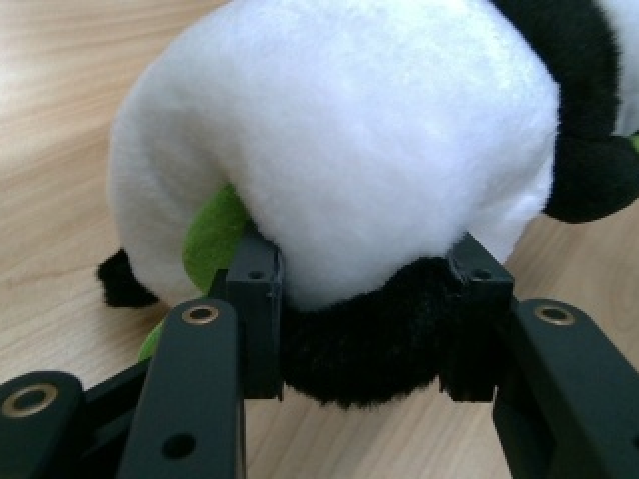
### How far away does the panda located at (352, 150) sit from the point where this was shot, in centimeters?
About 7.9cm

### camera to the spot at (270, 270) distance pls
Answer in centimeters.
About 8.0cm

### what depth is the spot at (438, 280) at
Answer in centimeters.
About 8.3cm

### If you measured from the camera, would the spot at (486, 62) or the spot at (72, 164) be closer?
The spot at (486, 62)

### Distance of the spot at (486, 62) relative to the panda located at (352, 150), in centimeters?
About 4.4cm

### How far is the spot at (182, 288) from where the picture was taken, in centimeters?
About 12.7cm

